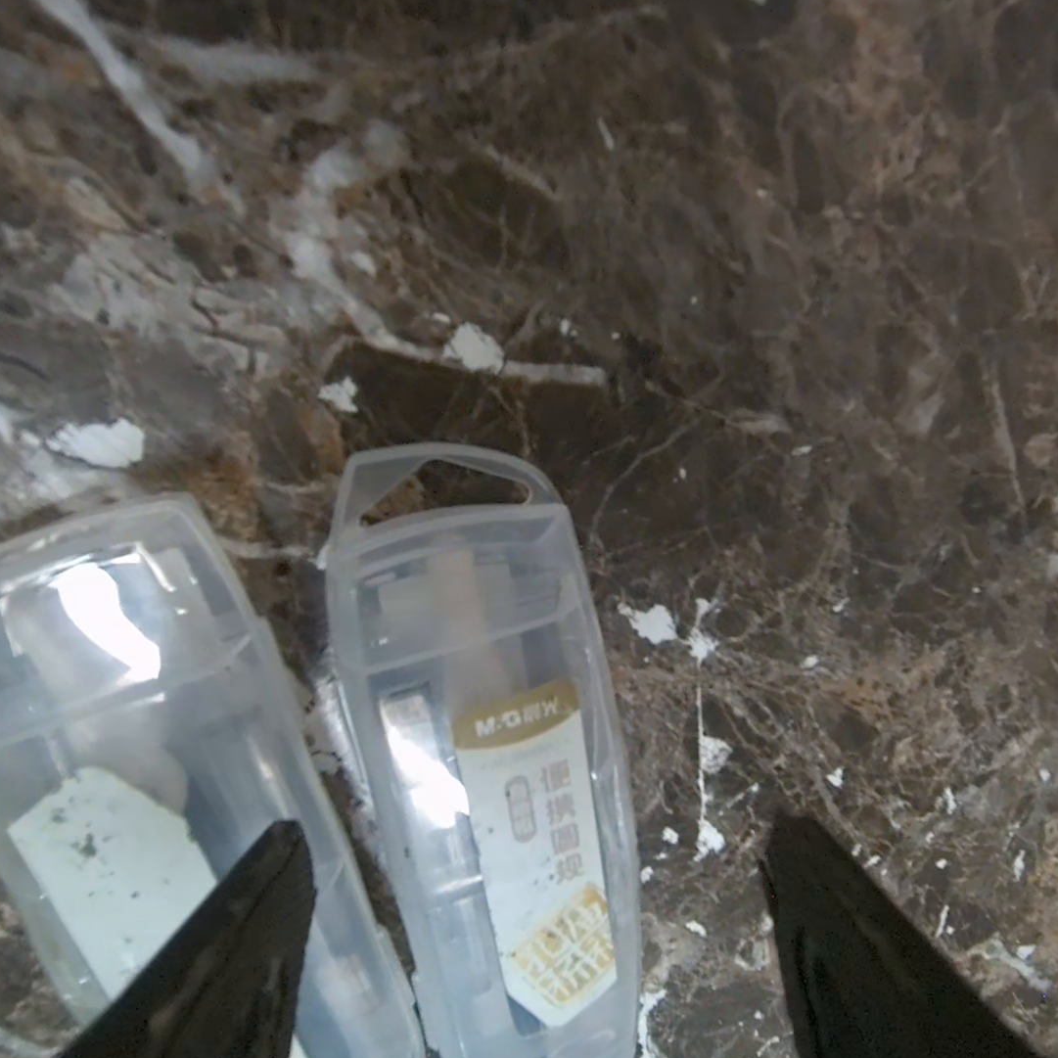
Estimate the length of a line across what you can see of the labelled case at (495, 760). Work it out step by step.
Actual span ≈ 4.4 cm
Opposite edges: (370, 786), (619, 735)
Span in pixels = sqrt((619 - 370)^2 + (786 - 735)^2) = 254 px
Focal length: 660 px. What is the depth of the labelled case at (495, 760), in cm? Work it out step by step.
Depth = focal length * actual span / span in pixels = 660 * 4.4 / 254 = 11.4 cm
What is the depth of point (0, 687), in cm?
8.8
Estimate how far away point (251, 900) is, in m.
0.077
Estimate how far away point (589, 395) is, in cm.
11.7
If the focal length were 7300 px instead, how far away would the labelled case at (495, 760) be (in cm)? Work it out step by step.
Depth = focal length * actual span / span in pixels = 7300 * 4.4 / 254 = 126.5 cm
